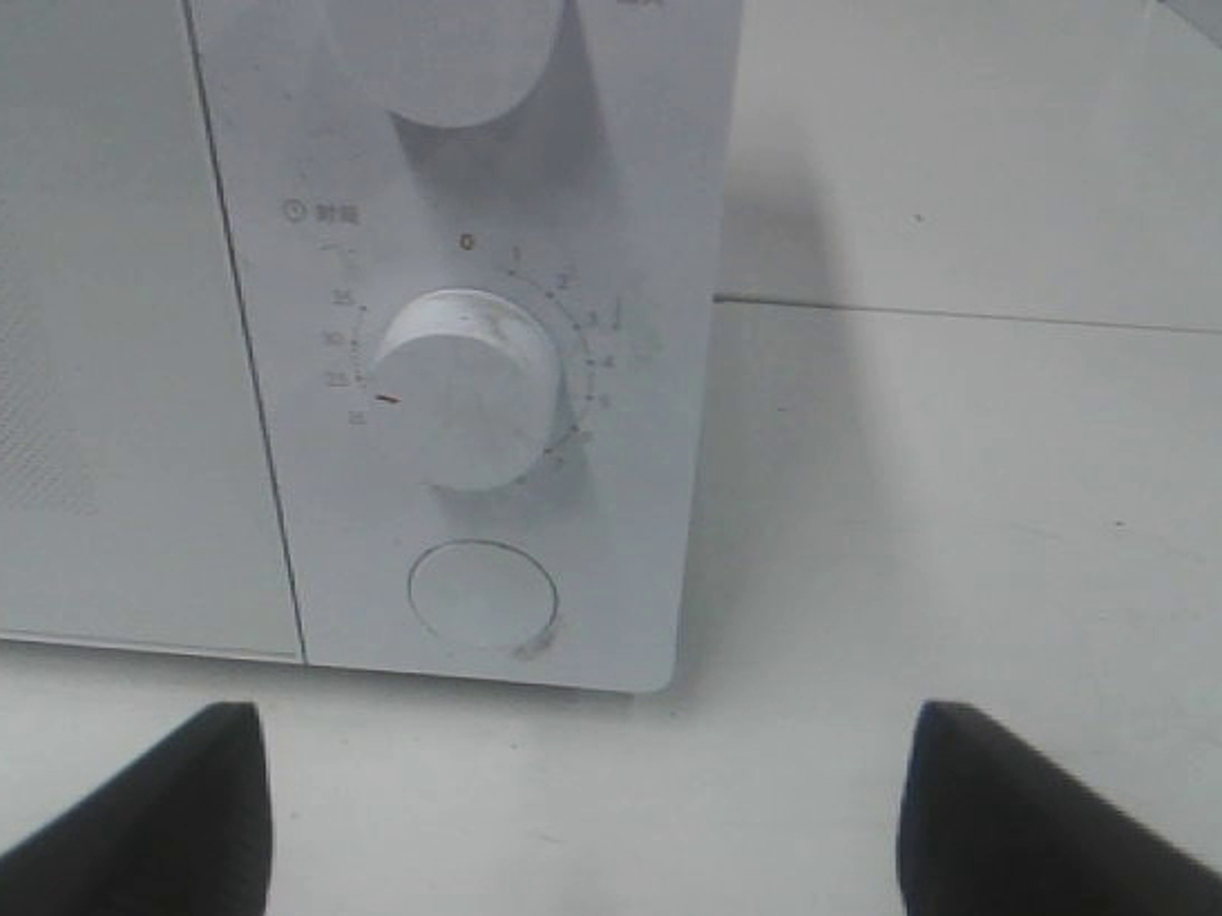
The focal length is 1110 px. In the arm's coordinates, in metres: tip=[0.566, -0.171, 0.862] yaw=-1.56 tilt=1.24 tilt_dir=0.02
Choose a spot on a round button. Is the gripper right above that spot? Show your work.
Round button: pixel (483, 597)
Where the gripper would land: below the picture
Offset right in the picture: about -0.021 m
Offset up in the picture: about 0.114 m
Picture right, in the arm's axes = (cos(yaw), sin(yaw)) = (cos(-1.56), sin(-1.56)) = (0.011, -1.000)
Picture up, in the arm's axes = (-sin(yaw), cos(yaw)) = (1.000, 0.011)
Move = offset right * picture right + offset up * picture up = -0.021 * (0.011, -1.000) + 0.114 * (1.000, 0.011) = (0.114, 0.022) m
Target = tip + move = (0.566, -0.171) + (0.114, 0.022) = (0.680, -0.149) m
Length of the move = sqrt(0.114^2 + 0.022^2) = 0.116 m
Lined up (within 0.02 m)? 0.116 >= 0.02, so no
